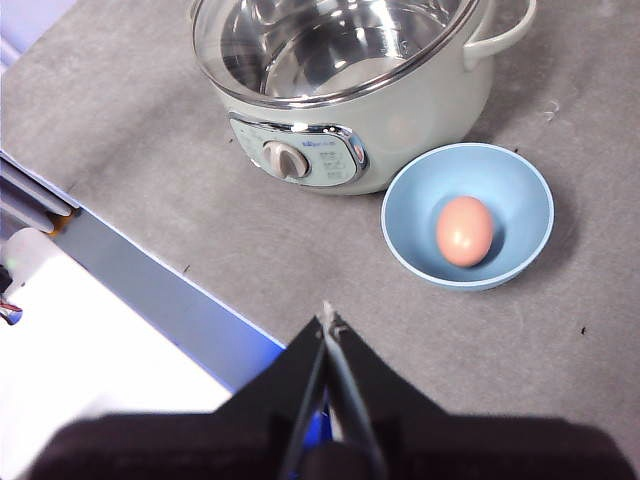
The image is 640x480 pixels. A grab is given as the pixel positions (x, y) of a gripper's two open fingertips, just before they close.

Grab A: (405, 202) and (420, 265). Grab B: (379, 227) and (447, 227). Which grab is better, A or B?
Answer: B

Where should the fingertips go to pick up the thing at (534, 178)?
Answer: [[474, 228], [563, 224]]

